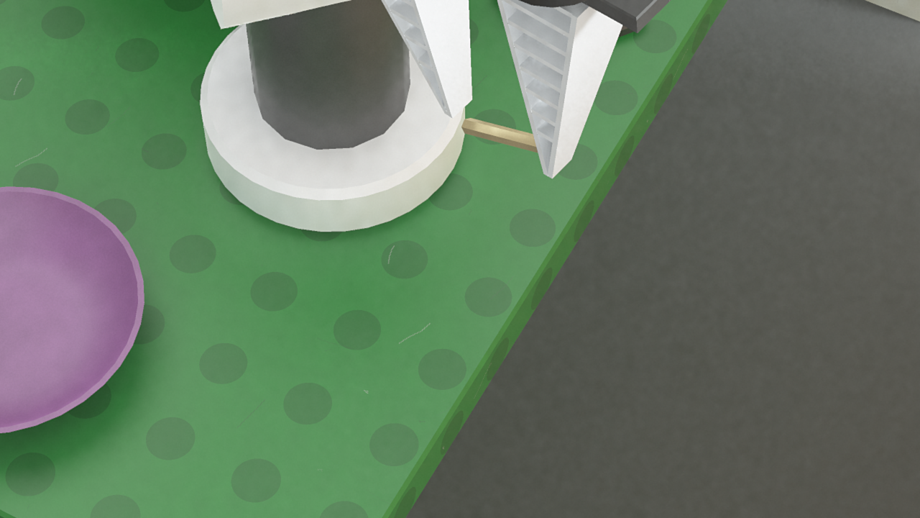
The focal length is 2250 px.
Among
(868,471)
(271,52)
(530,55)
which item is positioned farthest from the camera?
(868,471)

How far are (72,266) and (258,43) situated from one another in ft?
0.487

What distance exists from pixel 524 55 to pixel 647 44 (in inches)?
22.40

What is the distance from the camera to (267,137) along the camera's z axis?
3.709ft

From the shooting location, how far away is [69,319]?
1.106 meters

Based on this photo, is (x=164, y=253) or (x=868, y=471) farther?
(x=868, y=471)

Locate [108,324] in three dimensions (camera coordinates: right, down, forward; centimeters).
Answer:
(-17.1, 3.2, 109.7)

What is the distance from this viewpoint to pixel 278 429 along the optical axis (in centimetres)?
107.6

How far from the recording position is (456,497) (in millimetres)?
1759

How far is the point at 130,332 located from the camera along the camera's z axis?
3.532ft

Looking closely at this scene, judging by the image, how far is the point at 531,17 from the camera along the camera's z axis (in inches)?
24.84

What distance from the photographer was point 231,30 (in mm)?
1216

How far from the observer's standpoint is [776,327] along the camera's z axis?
184.8cm

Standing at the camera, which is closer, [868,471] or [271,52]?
[271,52]

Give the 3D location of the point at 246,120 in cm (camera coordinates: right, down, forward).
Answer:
(-10.8, -7.0, 113.7)

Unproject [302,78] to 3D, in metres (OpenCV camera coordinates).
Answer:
(-0.076, -0.087, 1.082)

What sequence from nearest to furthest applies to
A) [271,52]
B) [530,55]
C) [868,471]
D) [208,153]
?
[530,55], [271,52], [208,153], [868,471]

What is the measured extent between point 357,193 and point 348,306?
0.056m

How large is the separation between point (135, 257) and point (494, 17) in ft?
0.824

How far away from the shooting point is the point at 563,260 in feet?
3.802

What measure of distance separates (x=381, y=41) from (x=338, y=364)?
0.158m

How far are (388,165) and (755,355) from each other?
0.774 meters
